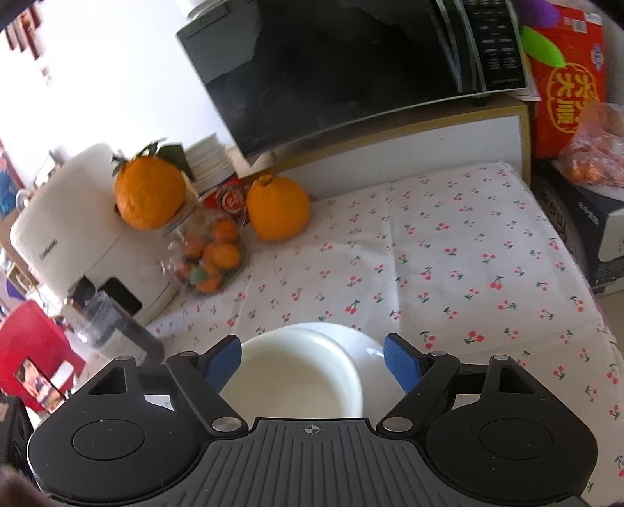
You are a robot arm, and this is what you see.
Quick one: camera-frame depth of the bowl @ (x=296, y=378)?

16.5 centimeters

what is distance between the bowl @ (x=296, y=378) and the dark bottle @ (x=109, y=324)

27.7 centimeters

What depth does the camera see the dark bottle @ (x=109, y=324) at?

29.5 centimeters

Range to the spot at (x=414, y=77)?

30.9 centimeters

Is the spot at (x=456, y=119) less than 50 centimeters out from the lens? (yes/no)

yes

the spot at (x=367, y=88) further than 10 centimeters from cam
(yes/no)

yes

